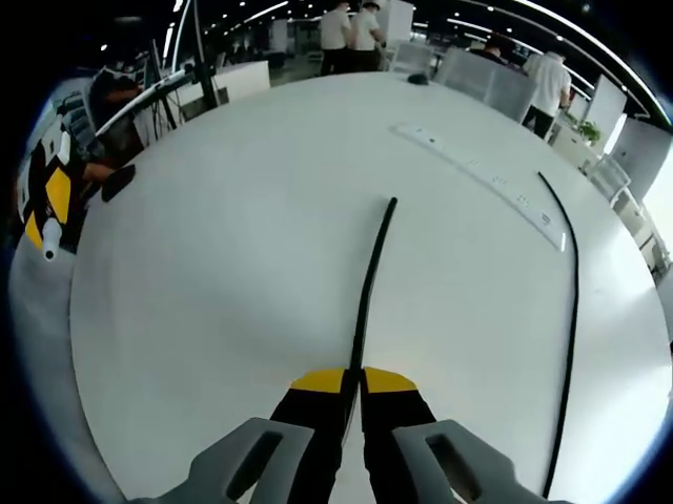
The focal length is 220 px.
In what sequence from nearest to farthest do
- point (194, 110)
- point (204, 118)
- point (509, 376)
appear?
point (509, 376) → point (204, 118) → point (194, 110)

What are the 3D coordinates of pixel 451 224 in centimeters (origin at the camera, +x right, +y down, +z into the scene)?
(10.0, -3.5, 19.2)

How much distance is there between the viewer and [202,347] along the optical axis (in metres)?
0.13

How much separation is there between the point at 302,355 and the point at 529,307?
7.55 inches

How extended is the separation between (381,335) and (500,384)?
0.329 feet

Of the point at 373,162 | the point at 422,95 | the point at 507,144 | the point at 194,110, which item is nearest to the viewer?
the point at 373,162

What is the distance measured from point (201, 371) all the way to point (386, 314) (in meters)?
0.14

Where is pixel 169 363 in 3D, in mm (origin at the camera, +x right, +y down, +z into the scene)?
(-132, 77, 115)

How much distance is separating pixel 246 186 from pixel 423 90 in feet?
2.02

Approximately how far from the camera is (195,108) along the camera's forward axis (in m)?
1.22

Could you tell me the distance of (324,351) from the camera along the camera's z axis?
0.13 meters

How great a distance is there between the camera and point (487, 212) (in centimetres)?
20.5

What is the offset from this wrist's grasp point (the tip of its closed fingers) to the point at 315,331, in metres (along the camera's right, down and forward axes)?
(-0.023, -0.016, 0.012)

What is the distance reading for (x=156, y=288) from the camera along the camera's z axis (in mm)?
147

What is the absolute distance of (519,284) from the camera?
158 millimetres

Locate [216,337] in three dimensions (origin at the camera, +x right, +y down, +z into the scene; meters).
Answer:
(-0.091, 0.054, 0.131)

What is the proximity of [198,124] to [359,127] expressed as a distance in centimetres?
37.6

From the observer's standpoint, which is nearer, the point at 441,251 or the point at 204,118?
the point at 441,251

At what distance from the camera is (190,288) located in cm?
15.0

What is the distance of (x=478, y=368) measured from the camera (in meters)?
0.12

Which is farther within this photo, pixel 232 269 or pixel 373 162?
pixel 373 162

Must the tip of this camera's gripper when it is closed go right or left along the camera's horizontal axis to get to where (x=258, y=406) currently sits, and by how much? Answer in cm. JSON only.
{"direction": "left", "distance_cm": 5.8}

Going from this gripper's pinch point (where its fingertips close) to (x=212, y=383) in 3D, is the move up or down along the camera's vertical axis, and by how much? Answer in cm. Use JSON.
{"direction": "down", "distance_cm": 2.0}

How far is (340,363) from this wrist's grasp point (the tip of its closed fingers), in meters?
0.008

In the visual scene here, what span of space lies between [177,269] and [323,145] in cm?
22.3

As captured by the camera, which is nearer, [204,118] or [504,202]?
[504,202]

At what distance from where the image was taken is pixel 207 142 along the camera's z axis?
0.29 meters
